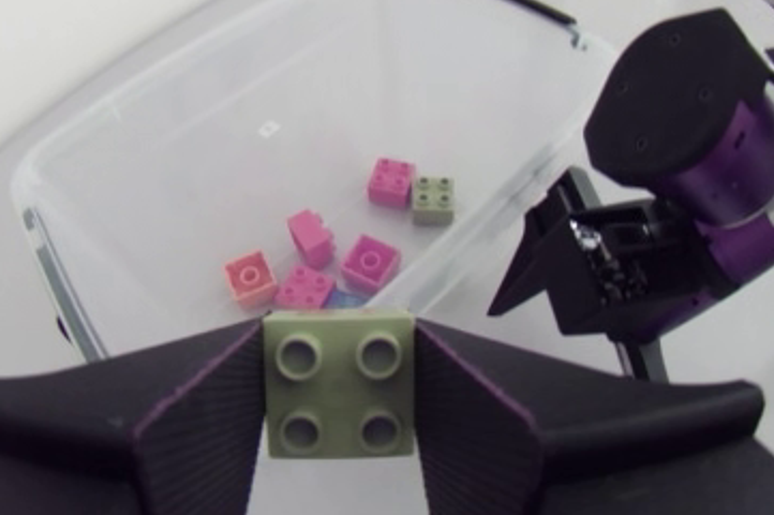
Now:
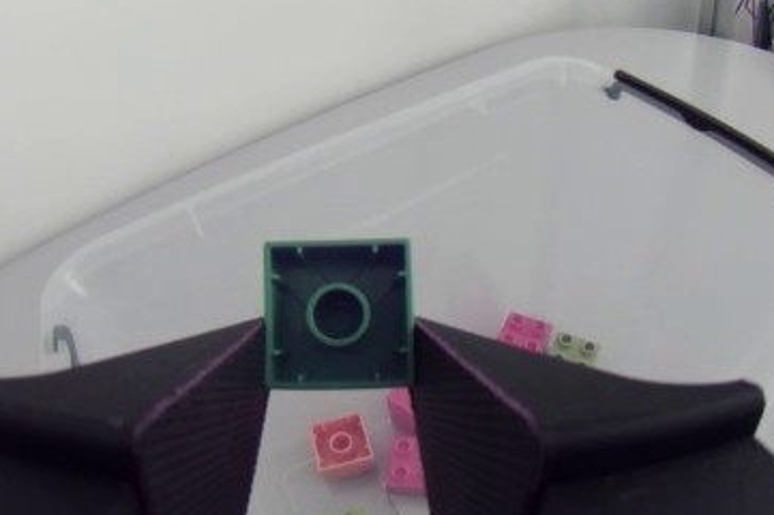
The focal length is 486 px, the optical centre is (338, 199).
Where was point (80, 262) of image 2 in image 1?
[35, 158]
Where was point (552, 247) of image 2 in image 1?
[395, 99]
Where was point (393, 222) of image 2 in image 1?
[262, 89]
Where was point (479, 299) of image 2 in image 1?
[341, 146]
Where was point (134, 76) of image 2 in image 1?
[20, 11]
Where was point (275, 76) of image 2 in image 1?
out of view
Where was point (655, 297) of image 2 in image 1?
[482, 129]
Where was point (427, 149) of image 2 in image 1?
[282, 31]
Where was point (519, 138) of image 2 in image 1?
[355, 15]
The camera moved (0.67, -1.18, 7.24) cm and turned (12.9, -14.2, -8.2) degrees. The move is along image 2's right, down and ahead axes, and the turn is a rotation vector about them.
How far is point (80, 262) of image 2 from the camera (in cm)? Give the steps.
In image 1: (35, 158)
Lens distortion: too large to triangulate
Estimated depth ≈ 17.6 cm
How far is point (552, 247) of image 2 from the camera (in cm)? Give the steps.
In image 1: (395, 99)
Lens distortion: too large to triangulate
Estimated depth ≈ 27.7 cm
